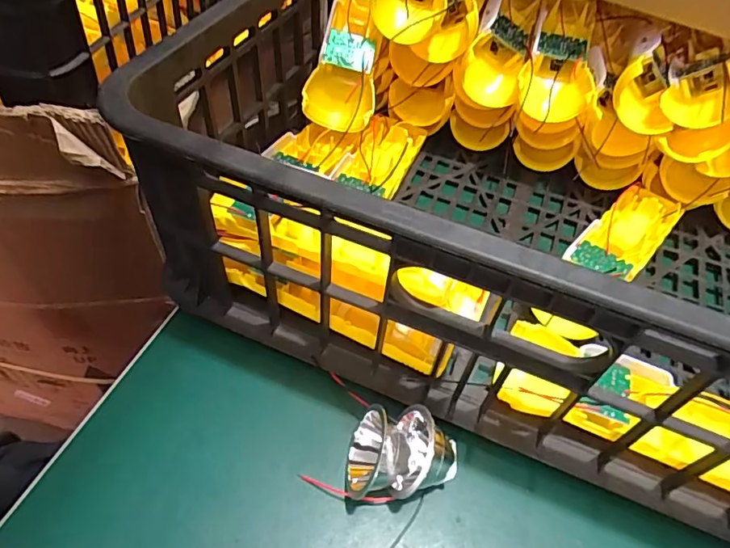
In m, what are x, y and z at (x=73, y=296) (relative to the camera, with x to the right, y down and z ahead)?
(-0.310, 0.024, 0.542)

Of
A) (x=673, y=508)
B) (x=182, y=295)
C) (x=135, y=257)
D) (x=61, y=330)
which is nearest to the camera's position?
(x=673, y=508)

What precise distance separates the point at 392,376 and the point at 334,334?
0.041m

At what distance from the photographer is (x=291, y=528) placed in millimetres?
249

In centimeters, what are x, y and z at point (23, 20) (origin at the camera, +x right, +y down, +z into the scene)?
(-22.4, -16.6, 33.4)

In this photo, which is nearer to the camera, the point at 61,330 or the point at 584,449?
the point at 584,449

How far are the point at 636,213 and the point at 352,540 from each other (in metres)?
0.303

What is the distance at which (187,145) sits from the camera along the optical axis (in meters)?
0.208

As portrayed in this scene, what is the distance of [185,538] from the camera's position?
242mm

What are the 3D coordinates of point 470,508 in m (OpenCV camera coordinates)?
(0.054, 0.120, 0.261)

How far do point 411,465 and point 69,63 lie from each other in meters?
0.363

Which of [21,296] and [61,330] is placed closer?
[21,296]

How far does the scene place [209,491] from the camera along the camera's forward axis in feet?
0.840

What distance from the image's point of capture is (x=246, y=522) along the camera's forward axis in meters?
0.249

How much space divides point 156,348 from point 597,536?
25.7cm

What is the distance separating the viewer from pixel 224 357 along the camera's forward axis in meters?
0.302

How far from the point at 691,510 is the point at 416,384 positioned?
0.151 m

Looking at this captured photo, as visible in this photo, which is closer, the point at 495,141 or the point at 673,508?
the point at 673,508

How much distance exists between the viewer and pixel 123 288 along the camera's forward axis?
21.56 inches

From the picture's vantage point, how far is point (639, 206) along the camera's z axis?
1.247 ft

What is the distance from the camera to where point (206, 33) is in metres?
0.273

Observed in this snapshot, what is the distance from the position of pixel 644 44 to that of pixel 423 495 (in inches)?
13.21

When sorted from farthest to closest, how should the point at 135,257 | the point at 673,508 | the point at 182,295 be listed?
the point at 135,257, the point at 182,295, the point at 673,508
